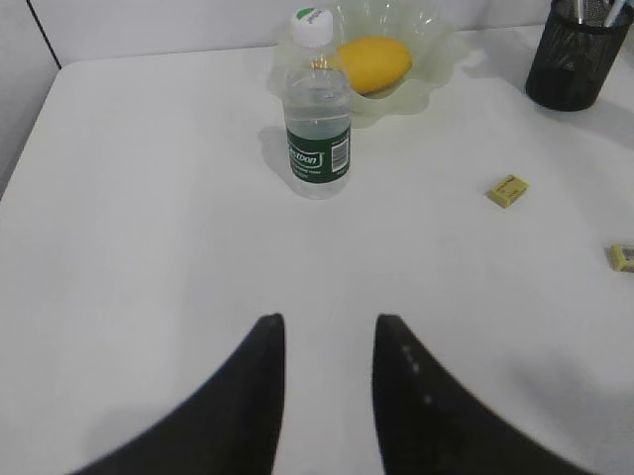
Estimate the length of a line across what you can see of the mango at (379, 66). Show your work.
True size ~ 6.3 cm
Endpoints: (361, 37), (391, 85)
Size in pixels = sqrt((391 - 361)**2 + (85 - 37)**2) = 57 px
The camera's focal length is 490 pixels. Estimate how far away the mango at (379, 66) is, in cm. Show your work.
Distance = focal length * true size / size in pixels = 490 * 6.3 / 57 = 54.2 cm
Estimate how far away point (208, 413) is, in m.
0.076
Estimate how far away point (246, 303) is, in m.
0.394
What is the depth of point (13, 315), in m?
0.392
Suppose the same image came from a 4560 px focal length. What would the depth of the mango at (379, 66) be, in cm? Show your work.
Distance = focal length * true size / size in pixels = 4560 * 6.3 / 57 = 504.0 cm
